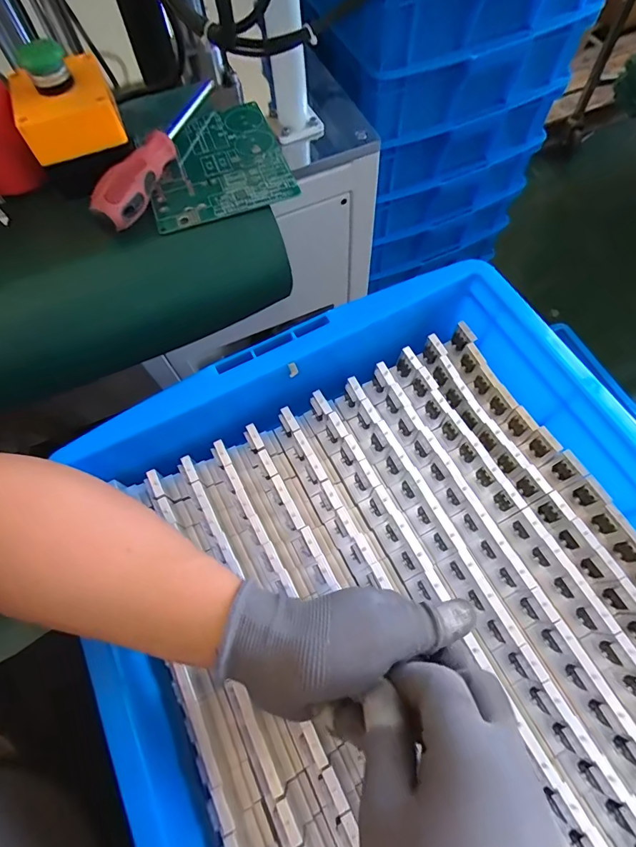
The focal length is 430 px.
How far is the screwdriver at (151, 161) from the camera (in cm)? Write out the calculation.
Edge pixels: (205, 81), (118, 232)
Physical size across the line of sight ≈ 14.7 cm
Apparent size = √((205 − 118)² + (232 − 81)²) = 174 px
Depth = focal length × physical size ÷ apparent size = 430 × 14.7 ÷ 174 = 36.3 cm
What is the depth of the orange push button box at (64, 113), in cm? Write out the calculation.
Edge pixels: (14, 123), (113, 95)
Physical size across the line of sight ≈ 8.0 cm
Apparent size = √((113 − 14)² + (123 − 95)²) = 103 px
Depth = focal length × physical size ÷ apparent size = 430 × 8.0 ÷ 103 = 33.4 cm
